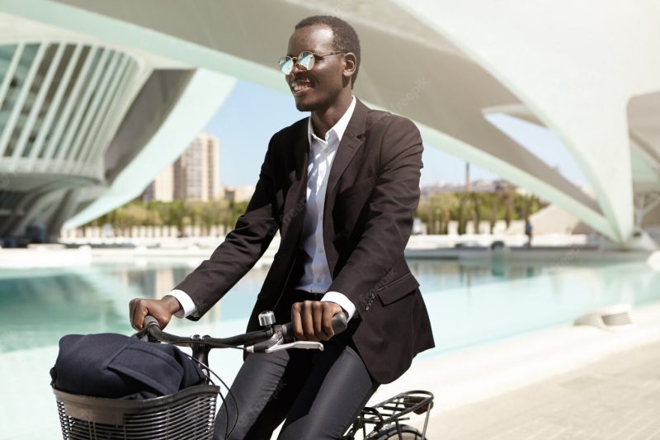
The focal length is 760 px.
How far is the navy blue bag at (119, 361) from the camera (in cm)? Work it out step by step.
Opposite edges: (50, 375), (206, 376)
Actual size ≈ 30.7 cm
Apparent size = √((206 - 50)² + (376 - 375)²) = 156 px
Distance from the camera = focal length × actual size / apparent size = 760 × 30.7 / 156 = 149.6 cm
